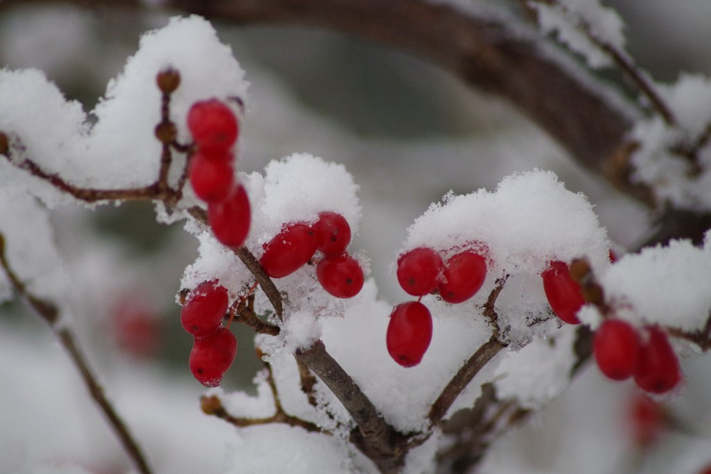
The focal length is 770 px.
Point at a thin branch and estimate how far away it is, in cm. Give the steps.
Position in the image: (242, 422)
Opposite edges: (201, 406), (322, 432)
Apparent size = √((322 − 201)² + (432 − 406)²) = 124 px
Physical size ≈ 2.2 cm
Depth = focal length × physical size / apparent size = 770 × 2.2 / 124 = 13.7 cm
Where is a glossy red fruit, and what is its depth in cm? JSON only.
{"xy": [657, 363], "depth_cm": 10.5}
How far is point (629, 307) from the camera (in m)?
0.108
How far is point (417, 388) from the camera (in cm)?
13.9
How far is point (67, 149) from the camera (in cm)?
11.2
